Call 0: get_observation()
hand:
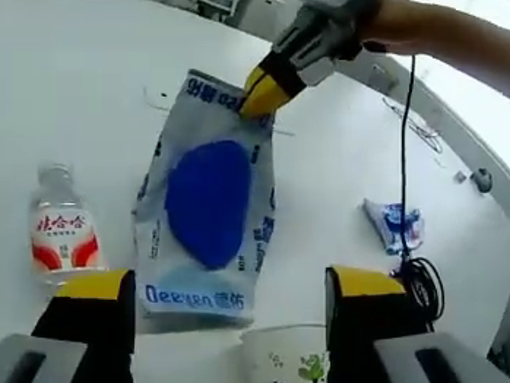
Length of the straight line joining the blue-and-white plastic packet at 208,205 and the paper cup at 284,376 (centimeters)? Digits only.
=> 15.2
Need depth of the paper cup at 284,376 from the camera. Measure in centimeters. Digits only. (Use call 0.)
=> 18.8
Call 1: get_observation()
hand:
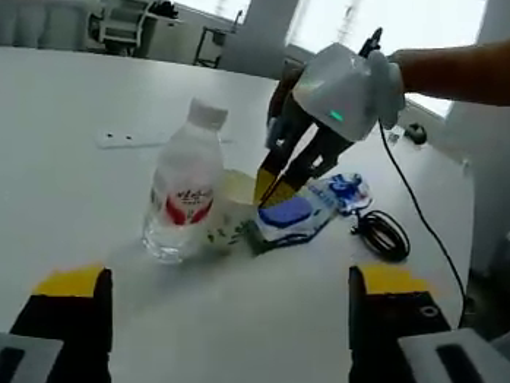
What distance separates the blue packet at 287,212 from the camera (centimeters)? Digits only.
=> 46.7
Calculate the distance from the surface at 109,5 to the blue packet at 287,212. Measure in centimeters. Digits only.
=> 314.7
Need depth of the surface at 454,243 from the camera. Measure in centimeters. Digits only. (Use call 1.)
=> 62.2
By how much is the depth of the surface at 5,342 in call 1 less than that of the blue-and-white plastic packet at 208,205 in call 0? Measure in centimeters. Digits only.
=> 21.1
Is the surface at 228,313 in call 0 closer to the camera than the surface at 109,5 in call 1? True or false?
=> true
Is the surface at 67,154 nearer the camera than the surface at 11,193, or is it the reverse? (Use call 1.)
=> surface at 11,193
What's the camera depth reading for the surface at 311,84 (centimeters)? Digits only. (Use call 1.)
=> 22.6
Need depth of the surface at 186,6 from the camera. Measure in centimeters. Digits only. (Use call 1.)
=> 371.7
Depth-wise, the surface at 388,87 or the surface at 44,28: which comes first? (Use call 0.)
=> surface at 44,28
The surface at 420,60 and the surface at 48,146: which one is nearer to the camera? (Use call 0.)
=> surface at 48,146
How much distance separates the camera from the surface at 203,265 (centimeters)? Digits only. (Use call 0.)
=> 25.2
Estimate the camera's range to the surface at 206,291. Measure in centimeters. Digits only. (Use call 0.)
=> 24.6
